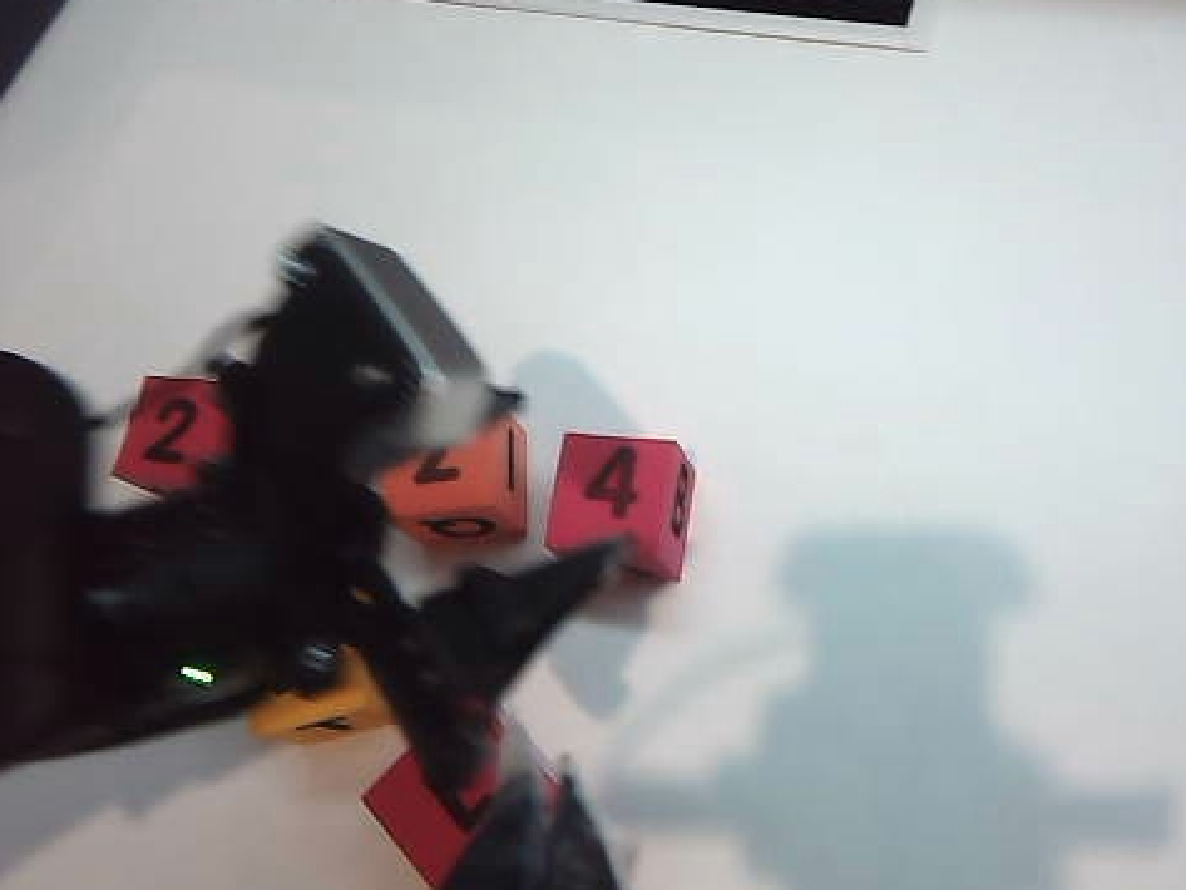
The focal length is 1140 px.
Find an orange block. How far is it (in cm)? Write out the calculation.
Pixel: (462, 495)
Endpoints: (403, 528), (525, 470)
Apparent span = √((525 − 403)² + (528 − 470)²) = 135 px
Physical span ≈ 6.0 cm
Depth = focal length × physical span / apparent span = 1140 × 6.0 / 135 = 50.7 cm
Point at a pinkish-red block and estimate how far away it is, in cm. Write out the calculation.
Pixel: (618, 487)
Endpoints: (555, 491), (689, 513)
Apparent span = √((689 − 555)² + (513 − 491)²) = 136 px
Physical span ≈ 5.8 cm
Depth = focal length × physical span / apparent span = 1140 × 5.8 / 136 = 48.6 cm
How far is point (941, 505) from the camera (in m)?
0.495
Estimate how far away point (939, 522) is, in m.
0.492
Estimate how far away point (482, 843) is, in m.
0.085
